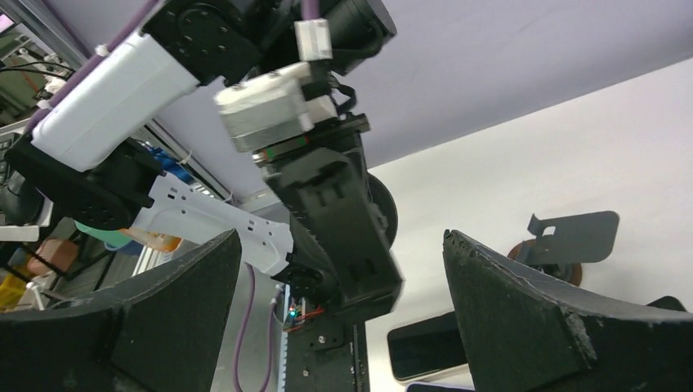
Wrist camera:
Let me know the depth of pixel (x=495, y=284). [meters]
0.097
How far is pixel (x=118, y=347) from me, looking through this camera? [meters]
0.069
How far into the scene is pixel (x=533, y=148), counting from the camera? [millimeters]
614
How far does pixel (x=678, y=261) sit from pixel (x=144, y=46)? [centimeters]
60.7
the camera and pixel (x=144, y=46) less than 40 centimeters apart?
Yes.
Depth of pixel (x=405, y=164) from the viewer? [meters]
0.721
